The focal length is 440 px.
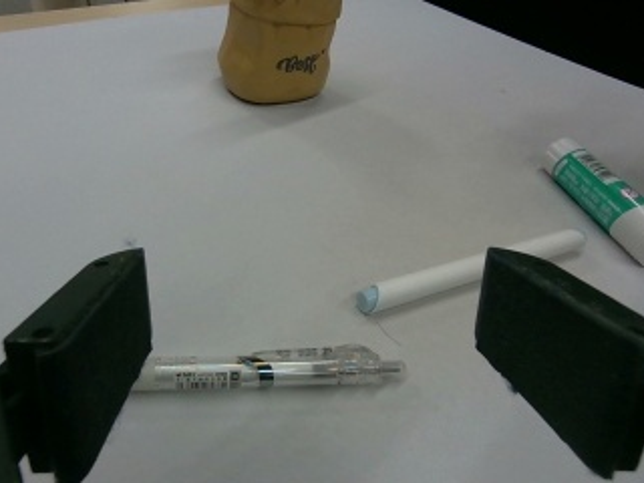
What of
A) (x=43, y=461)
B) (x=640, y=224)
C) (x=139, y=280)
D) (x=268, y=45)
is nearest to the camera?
(x=43, y=461)

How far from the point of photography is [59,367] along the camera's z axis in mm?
59

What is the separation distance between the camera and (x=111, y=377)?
7.4cm

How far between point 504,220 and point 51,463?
265 mm

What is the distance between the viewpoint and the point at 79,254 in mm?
192

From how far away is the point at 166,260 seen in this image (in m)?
0.200

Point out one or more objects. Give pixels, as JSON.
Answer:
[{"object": "clear pen", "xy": [270, 371]}]

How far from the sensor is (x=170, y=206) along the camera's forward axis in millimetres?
227

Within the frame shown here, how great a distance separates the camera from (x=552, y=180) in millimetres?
321

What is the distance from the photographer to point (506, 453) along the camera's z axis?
0.551 feet

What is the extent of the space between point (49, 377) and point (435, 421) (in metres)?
0.148

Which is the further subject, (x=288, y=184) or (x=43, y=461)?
(x=288, y=184)

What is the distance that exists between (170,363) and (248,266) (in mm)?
64

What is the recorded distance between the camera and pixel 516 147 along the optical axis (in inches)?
13.61

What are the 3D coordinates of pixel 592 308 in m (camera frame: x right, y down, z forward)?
(0.043, 0.011, 0.074)

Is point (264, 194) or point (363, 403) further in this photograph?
point (264, 194)

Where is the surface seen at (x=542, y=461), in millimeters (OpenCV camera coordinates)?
(81, 81, 169)

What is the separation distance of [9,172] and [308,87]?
0.208 m
